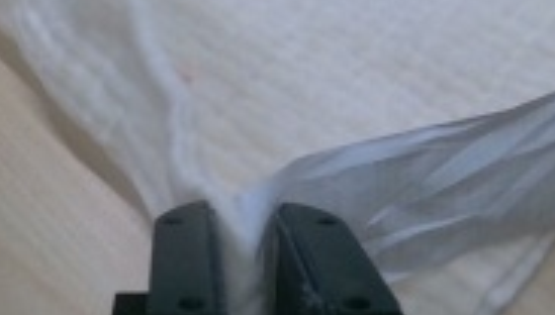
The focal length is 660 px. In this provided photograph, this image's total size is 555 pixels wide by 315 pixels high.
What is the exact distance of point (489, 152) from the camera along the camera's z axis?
0.118 m

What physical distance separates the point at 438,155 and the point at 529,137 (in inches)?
0.61

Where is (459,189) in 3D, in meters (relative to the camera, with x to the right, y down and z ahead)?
(0.030, 0.006, 0.117)

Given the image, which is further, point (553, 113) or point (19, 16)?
point (19, 16)

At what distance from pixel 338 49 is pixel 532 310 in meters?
0.079

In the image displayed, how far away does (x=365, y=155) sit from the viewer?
119 millimetres

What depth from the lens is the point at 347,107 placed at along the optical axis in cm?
16.2

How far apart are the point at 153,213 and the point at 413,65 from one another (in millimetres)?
73

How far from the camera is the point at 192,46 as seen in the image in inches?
6.94

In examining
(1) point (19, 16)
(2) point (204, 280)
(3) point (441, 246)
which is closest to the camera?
(2) point (204, 280)

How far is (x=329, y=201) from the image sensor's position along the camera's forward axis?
11.4 centimetres

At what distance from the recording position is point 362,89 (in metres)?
0.165

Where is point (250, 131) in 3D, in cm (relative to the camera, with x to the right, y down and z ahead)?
(-0.7, -0.6, 15.9)

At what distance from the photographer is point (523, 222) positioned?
4.81 inches

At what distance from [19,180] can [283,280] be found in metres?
0.090

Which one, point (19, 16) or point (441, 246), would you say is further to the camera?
point (19, 16)

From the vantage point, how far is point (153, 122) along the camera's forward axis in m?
0.156

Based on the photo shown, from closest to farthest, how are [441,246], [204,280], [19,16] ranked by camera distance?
1. [204,280]
2. [441,246]
3. [19,16]

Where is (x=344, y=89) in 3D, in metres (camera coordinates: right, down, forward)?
(0.015, -0.016, 0.165)

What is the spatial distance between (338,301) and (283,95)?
0.095m

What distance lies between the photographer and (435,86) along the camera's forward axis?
0.164 metres

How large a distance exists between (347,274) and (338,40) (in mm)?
102
